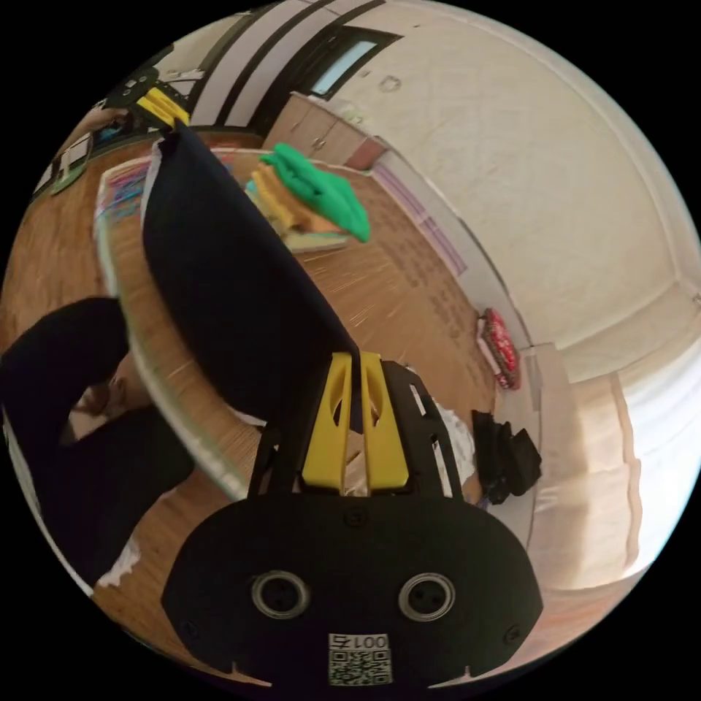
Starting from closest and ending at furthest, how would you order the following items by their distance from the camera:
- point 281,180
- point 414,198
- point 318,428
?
point 318,428 → point 281,180 → point 414,198

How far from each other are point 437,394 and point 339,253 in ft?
2.17

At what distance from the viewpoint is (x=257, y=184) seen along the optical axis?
0.38 metres

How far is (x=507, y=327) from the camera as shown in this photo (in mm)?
1553

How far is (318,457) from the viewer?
65mm

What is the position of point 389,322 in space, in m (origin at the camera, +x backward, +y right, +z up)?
(-0.734, 0.133, 0.130)

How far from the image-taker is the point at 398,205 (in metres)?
1.48

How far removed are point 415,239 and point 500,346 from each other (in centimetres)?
100.1

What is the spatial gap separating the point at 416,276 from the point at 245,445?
110.5cm

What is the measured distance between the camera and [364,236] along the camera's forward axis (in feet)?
1.92

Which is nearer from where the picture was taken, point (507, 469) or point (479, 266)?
point (507, 469)

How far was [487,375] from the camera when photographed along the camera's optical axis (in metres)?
1.26

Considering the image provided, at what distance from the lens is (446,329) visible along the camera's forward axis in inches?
41.35

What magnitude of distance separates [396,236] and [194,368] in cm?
126.2

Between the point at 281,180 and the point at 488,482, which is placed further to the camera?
the point at 488,482

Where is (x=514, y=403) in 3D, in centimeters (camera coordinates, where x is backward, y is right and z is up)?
(-124.1, 121.9, -34.3)

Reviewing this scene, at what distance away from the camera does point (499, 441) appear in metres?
0.80

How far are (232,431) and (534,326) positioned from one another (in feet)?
7.30

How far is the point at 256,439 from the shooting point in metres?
0.34

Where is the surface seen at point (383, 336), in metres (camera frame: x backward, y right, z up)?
(-0.685, 0.103, 0.074)

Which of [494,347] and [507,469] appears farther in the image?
[494,347]

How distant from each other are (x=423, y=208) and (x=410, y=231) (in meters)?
0.37

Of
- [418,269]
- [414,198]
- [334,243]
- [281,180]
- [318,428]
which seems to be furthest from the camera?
[414,198]
